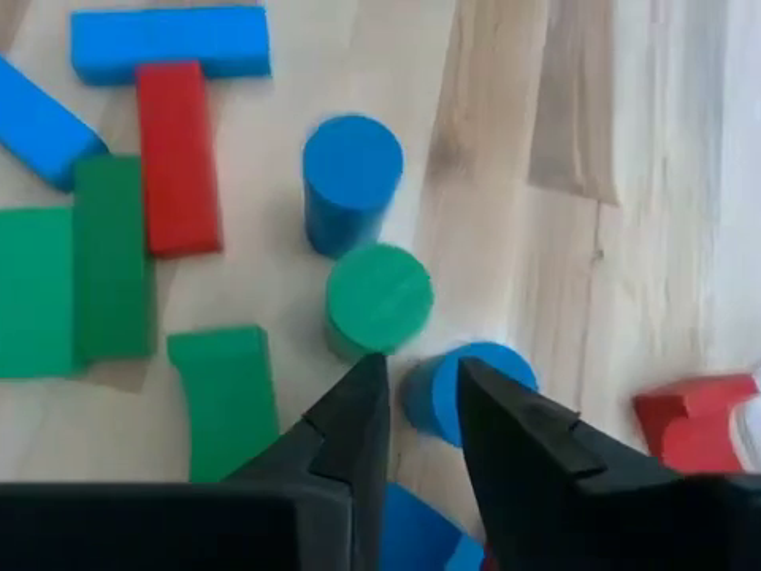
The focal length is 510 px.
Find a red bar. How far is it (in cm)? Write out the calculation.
Position in the image: (179, 151)
Edge pixels: (141, 162), (212, 156)
Size in the image = sqrt((212 - 141)^2 + (162 - 156)^2) = 71 px
Actual size: about 2.6 cm
Distance from the camera = focal length * actual size / size in the image = 510 * 2.6 / 71 = 18.7 cm
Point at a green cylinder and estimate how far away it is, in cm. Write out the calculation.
Position in the image: (381, 298)
Edge pixels: (325, 309), (431, 289)
Size in the image = sqrt((431 - 325)^2 + (309 - 289)^2) = 108 px
Actual size: about 3.0 cm
Distance from the camera = focal length * actual size / size in the image = 510 * 3.0 / 108 = 14.2 cm
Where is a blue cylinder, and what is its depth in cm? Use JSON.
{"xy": [352, 167], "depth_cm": 14.8}
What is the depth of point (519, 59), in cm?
23.0
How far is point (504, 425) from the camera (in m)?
0.08
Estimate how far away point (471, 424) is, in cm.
9.7
